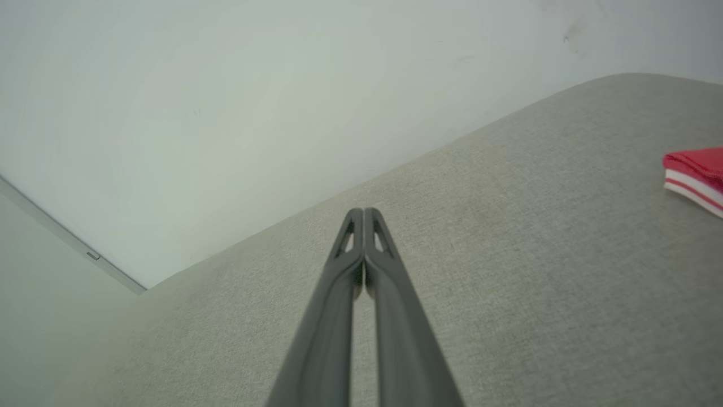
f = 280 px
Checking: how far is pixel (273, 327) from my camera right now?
0.282 m, roughly.

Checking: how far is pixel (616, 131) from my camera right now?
0.265 m, roughly.

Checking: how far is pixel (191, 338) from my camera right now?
0.341 m, roughly.

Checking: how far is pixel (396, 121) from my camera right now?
0.609 m, roughly.

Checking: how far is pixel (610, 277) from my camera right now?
0.169 m, roughly.

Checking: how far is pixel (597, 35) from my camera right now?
0.505 m, roughly.

